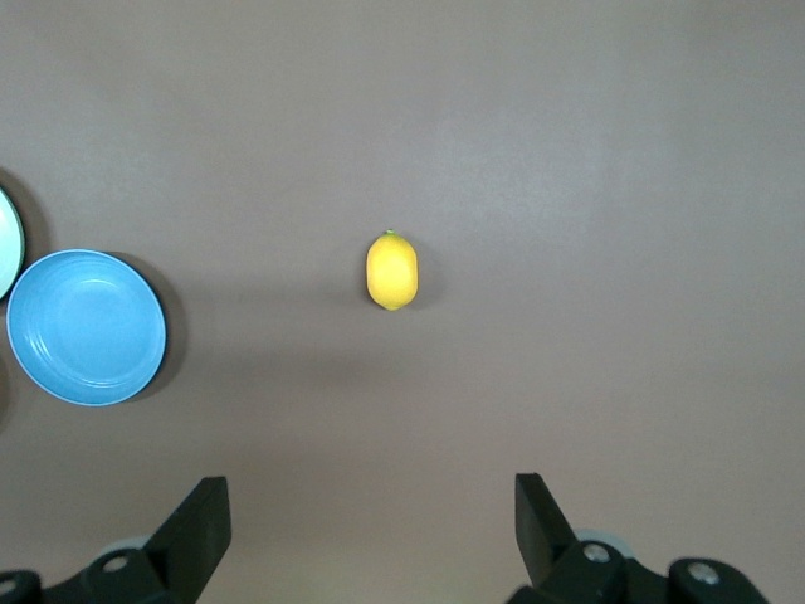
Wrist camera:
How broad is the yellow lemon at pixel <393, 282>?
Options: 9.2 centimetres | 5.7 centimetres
5.7 centimetres
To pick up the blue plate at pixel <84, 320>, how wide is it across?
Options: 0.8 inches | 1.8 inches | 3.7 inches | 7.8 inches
7.8 inches
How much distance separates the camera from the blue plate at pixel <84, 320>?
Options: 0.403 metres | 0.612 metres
0.612 metres
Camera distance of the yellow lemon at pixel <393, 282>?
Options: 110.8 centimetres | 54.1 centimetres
54.1 centimetres
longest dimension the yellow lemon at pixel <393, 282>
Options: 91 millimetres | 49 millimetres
91 millimetres
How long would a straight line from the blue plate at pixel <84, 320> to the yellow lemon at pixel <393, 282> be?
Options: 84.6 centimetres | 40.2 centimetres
40.2 centimetres
